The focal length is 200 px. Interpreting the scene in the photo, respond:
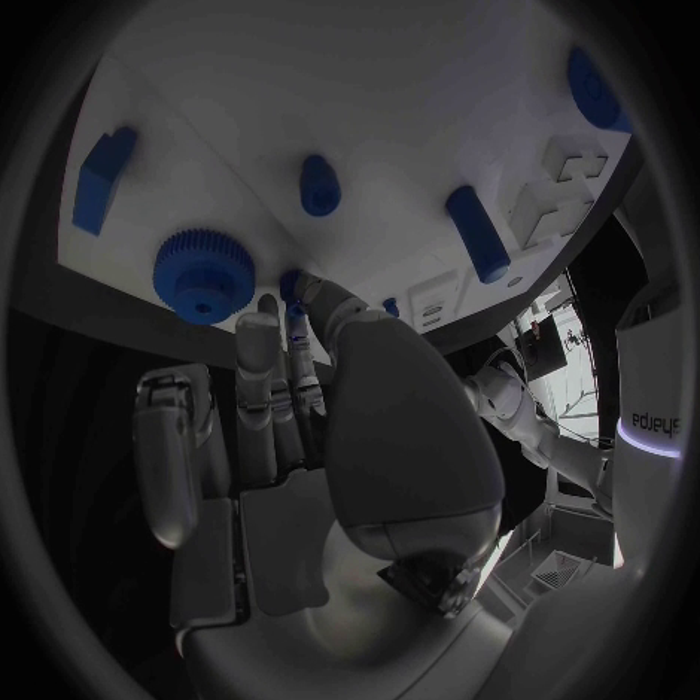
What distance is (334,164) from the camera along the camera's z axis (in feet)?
0.194

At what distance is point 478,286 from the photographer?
0.199m

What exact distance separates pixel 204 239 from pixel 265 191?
40 millimetres

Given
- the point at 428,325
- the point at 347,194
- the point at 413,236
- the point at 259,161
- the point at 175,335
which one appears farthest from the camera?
the point at 428,325

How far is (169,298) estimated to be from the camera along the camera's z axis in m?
0.086

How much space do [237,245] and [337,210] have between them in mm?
54

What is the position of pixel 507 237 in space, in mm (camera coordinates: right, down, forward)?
(139, -79, 135)

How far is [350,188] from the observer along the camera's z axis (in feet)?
0.227

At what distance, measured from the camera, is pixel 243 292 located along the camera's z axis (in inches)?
4.21

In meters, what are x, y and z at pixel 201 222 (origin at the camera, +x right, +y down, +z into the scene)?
(-0.067, -0.047, 0.069)

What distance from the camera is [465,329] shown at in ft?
1.336

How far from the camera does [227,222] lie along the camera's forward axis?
7.5cm

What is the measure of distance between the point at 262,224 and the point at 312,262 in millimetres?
43

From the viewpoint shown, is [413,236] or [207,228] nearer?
[207,228]

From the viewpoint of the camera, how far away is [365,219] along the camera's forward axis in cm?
8.5

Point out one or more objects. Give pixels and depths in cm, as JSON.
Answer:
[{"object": "short blue stub", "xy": [317, 186], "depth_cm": 5.2}, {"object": "longer blue cylinder", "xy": [478, 234], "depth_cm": 7.2}, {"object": "blue gear", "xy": [204, 273], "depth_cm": 8.1}, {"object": "small blue peg", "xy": [291, 280], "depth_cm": 12.2}]

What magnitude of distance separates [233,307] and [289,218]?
6.7 cm

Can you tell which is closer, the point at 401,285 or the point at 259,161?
the point at 259,161
